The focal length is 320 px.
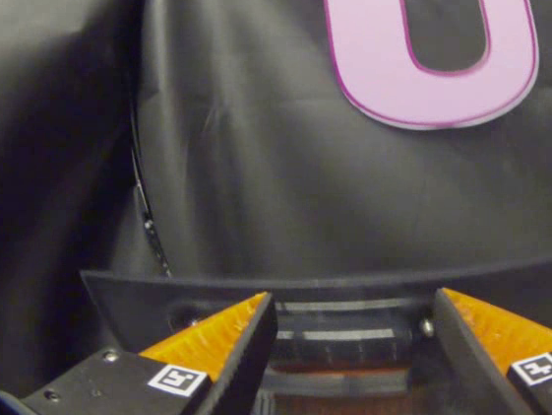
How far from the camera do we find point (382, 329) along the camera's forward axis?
182 mm

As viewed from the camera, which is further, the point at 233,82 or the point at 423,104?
the point at 233,82

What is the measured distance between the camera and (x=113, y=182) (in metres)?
0.378

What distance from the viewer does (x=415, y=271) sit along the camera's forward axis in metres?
0.416

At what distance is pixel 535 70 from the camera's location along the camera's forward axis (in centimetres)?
27.4

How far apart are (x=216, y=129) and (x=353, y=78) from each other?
7.61 inches

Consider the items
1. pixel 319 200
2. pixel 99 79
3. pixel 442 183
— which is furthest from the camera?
pixel 319 200

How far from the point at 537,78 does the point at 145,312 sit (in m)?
0.523

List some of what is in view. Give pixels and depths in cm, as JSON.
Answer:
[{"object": "raised lid", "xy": [330, 285], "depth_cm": 19.4}]

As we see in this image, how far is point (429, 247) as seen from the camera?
1.314 ft

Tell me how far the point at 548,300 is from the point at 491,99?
29.5cm

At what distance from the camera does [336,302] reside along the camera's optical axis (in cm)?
19.1

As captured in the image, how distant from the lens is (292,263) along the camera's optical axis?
459 mm

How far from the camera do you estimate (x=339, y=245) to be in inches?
17.18

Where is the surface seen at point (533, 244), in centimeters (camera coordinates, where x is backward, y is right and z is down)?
(-35.0, 35.6, 7.6)

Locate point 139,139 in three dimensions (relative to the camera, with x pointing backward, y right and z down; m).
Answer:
(-0.402, -0.190, -0.096)

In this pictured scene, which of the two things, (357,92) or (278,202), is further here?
(278,202)

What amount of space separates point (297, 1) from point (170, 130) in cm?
26.1
